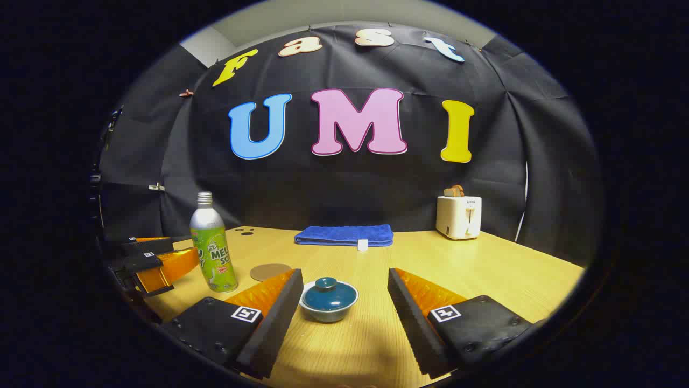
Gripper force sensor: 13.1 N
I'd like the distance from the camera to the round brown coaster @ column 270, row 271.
approx. 14 inches
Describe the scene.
A light wooden table holds several items, including a green bottle, a lidded bowl, a folded blue cloth and a white toaster. Black and orange gripper fingers reach in from the bottom of the view. Behind the table, colourful letters spelling "Fast UMI" hang on a black backdrop.
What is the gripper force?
The gripper force is 13.1 N.
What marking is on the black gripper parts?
Small black-and-white square tags
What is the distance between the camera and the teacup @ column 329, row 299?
approx. 6 inches
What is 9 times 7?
9 times 7 is 63.
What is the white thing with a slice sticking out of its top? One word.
Toaster
